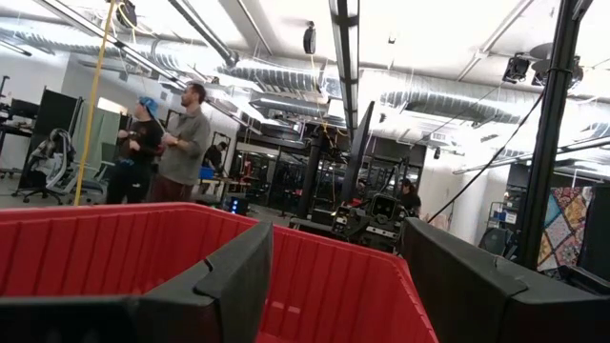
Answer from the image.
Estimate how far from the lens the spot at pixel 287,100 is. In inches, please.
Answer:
approximately 239.2 in
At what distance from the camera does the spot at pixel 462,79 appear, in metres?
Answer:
approximately 4.642 m
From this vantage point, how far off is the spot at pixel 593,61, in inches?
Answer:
approximately 136.0 in
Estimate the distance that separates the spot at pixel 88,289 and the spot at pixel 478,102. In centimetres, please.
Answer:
approximately 508.3 cm
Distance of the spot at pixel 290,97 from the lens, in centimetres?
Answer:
approximately 608.4 cm
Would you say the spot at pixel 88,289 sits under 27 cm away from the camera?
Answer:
nope
